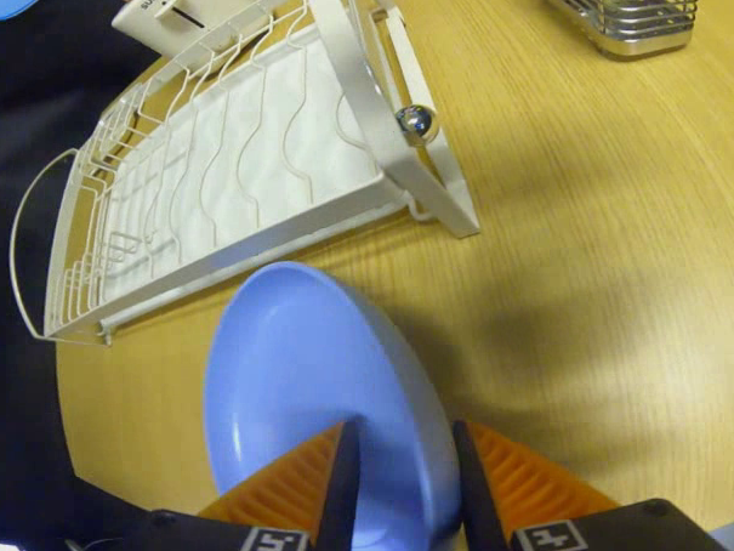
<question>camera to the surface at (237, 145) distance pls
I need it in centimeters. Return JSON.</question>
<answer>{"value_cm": 29.9}</answer>
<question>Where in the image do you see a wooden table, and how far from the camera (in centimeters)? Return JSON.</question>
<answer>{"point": [649, 245], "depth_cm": 14.9}</answer>
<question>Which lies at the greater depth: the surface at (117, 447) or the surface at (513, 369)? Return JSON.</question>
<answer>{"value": "surface at (117, 447)"}</answer>
